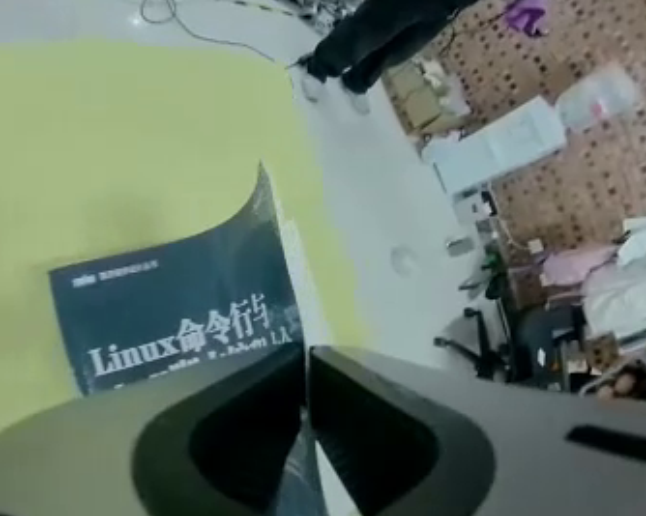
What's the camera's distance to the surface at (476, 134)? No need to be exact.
1.7 meters.
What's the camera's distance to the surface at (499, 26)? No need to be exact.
1.6 meters.
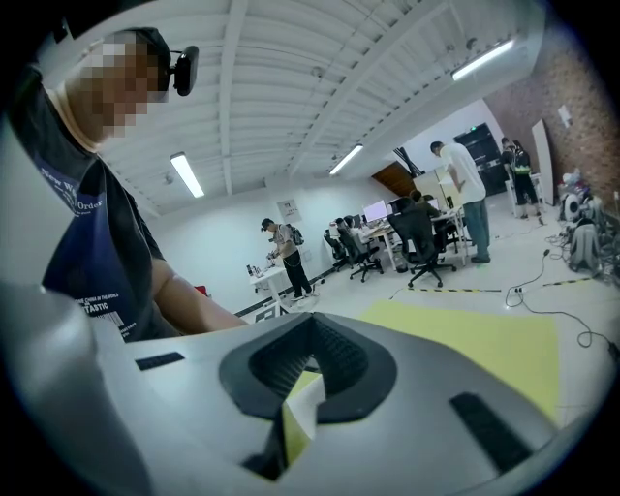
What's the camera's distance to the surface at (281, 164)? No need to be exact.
3.3 meters.
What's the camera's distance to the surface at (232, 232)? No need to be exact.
3.2 meters.
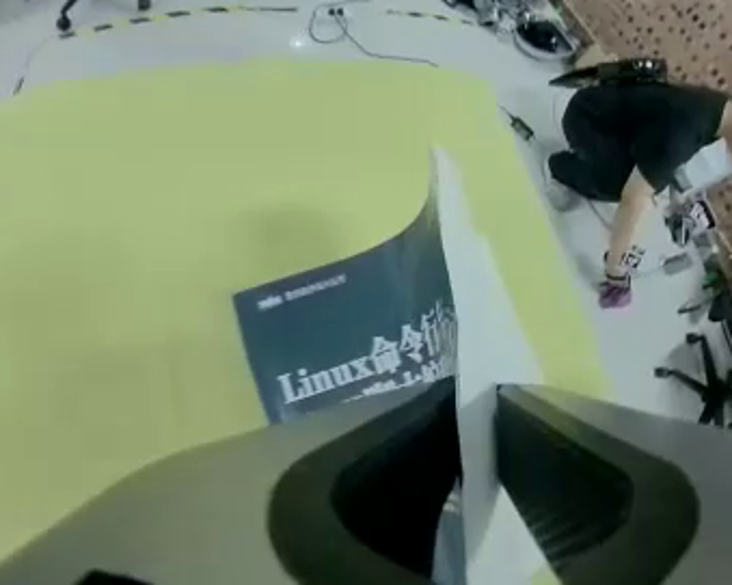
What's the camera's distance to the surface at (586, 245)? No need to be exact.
1.3 meters.
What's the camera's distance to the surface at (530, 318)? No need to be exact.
0.3 meters.
